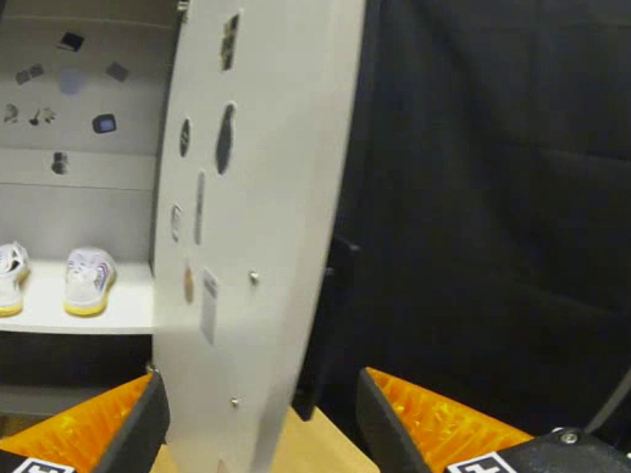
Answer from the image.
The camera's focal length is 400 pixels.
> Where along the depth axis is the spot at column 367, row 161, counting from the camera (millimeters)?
Around 1228 mm.
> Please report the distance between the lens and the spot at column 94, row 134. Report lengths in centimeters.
Around 61.4 cm.
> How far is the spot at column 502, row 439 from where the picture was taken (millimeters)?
Around 93 mm.
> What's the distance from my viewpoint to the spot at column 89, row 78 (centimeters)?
Around 57.1 cm.
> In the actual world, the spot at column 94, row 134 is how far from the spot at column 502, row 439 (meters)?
Around 0.739 m.
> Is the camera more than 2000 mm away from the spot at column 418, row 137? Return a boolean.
False
